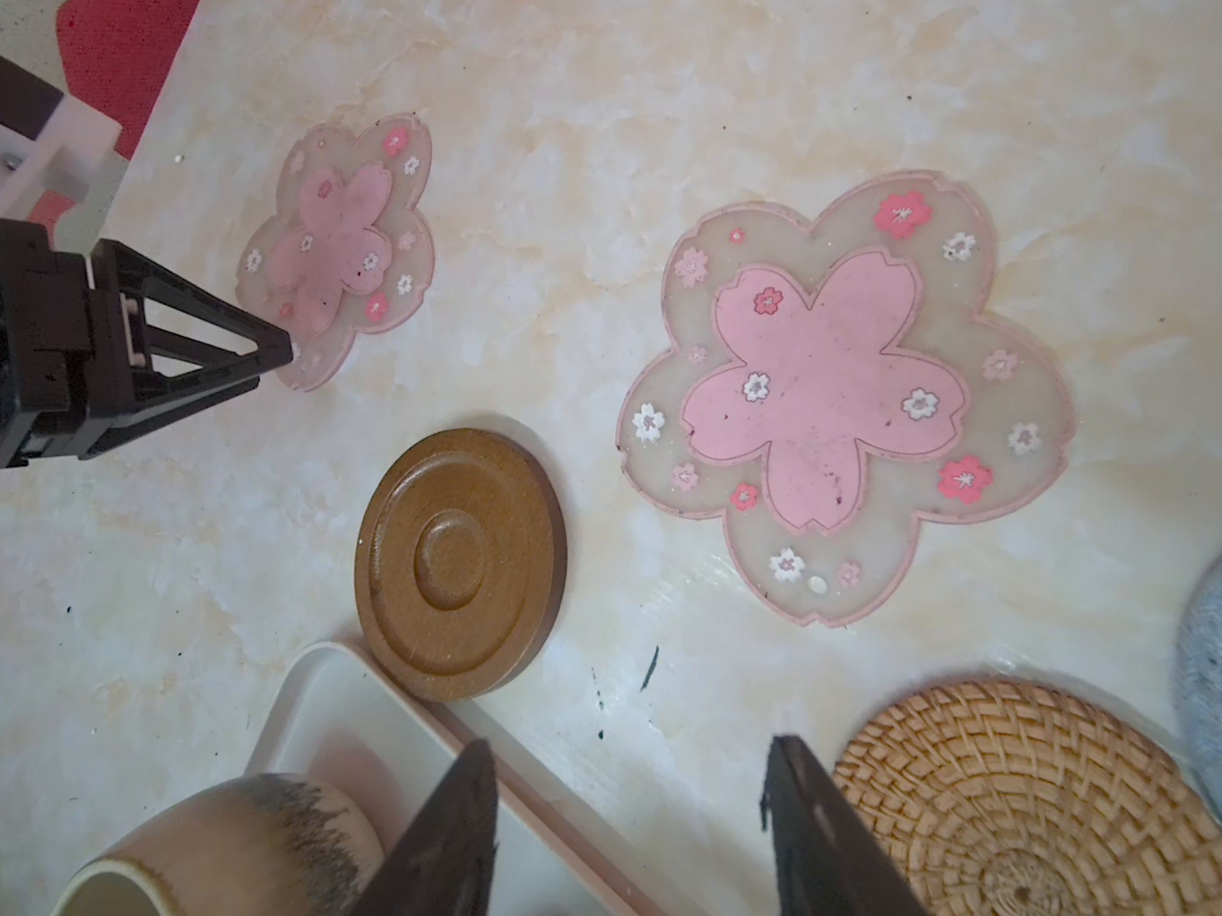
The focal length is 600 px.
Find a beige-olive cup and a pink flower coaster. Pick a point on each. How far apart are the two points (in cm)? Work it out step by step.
Beige-olive cup: at (205, 906), depth ≈ 19.0 cm
Pink flower coaster: at (845, 410), depth ≈ 21.4 cm
Offset across the image ≈ 25.8 cm
Depth offset = 21.4 - 19.0 = 2.4 cm
Straight-line distance = √(offset across the image² + depth offset²) = √(25.8² + 2.4²) = 25.9 cm
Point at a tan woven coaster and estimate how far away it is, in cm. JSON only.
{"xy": [1036, 816], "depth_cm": 17.3}
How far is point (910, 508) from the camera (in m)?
0.202
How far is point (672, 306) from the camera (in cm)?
25.1
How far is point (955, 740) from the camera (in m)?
0.184
